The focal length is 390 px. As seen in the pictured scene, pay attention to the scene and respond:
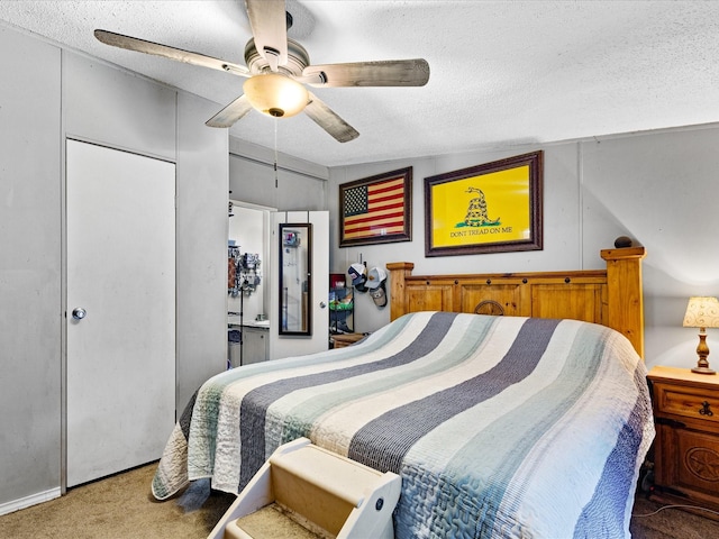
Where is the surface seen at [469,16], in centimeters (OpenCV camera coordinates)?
(48, -112, 173)

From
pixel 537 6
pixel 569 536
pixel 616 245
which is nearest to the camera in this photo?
pixel 569 536

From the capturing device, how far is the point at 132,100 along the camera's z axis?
8.00 feet

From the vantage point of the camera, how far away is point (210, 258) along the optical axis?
2.85 metres

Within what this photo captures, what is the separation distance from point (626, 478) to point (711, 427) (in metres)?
1.16

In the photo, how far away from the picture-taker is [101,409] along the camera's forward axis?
2277mm

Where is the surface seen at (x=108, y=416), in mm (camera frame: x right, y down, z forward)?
(-1473, 860, 2305)

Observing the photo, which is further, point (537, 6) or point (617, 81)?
point (617, 81)

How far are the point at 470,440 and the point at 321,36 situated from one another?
1.87 metres

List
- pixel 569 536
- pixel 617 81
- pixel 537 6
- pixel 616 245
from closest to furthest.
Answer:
pixel 569 536
pixel 537 6
pixel 617 81
pixel 616 245

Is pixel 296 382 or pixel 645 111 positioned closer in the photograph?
pixel 296 382

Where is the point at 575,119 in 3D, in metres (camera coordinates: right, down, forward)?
(1.46, -1.01, 2.65)

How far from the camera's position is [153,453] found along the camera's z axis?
2506mm

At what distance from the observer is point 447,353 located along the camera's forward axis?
2518mm

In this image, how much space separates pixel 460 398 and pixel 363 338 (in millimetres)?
1640

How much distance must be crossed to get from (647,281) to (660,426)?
3.05 feet

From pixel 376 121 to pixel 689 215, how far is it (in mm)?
2142

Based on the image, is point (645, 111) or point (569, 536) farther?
point (645, 111)

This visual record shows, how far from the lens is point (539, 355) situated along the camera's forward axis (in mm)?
2240

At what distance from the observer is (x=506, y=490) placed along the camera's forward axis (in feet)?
3.20

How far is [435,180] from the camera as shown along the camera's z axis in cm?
352

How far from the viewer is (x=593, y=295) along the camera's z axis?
264 centimetres

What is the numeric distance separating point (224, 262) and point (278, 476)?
1.90m
